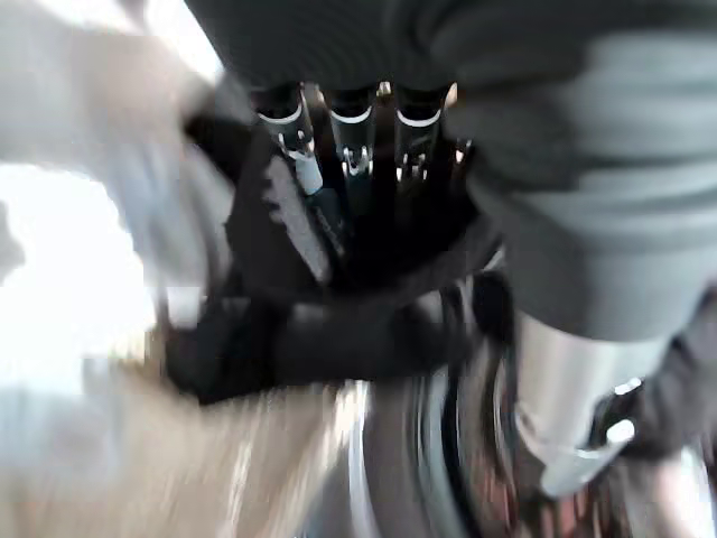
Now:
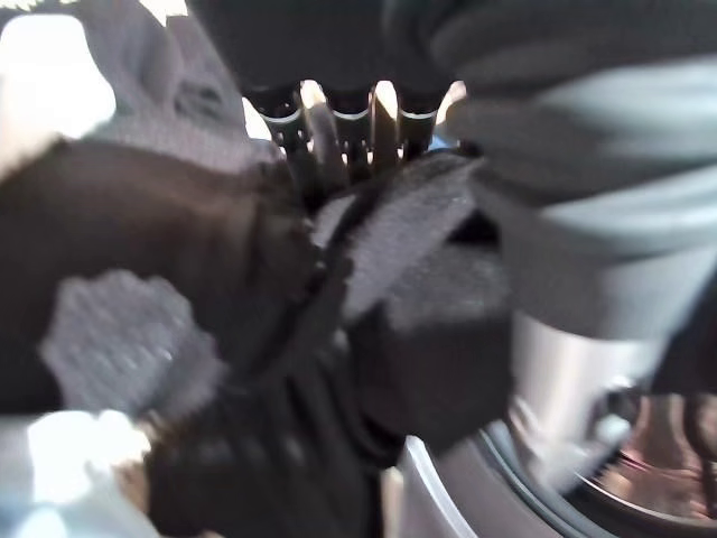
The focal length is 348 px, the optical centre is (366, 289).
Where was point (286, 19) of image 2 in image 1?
on the gripper
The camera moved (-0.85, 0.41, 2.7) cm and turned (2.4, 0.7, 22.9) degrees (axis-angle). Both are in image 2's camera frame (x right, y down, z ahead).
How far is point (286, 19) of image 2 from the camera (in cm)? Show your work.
Same point in image 1: it moves with the camera, so can't triangulate
Depth ≈ 6.6 cm
